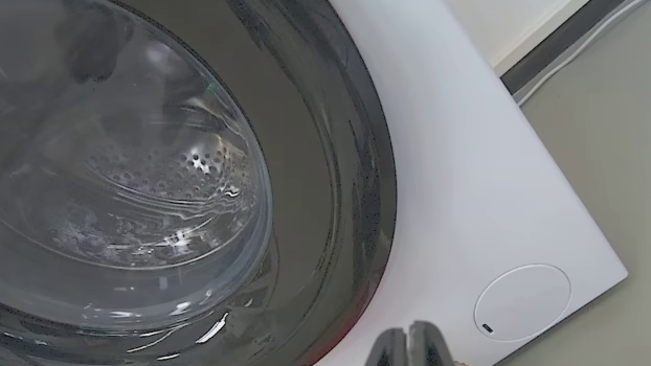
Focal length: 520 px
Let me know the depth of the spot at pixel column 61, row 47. roughly 39.2 centimeters
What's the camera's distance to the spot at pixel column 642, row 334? roughly 48.7 centimeters
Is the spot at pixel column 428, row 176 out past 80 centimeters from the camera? no
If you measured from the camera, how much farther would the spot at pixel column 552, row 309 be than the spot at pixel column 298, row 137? roughly 15.4 centimeters
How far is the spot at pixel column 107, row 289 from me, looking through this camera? roughly 50.6 centimeters
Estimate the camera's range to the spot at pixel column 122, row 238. roughly 48.9 centimeters
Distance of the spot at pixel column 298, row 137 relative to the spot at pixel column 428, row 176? roughly 12.1 centimeters
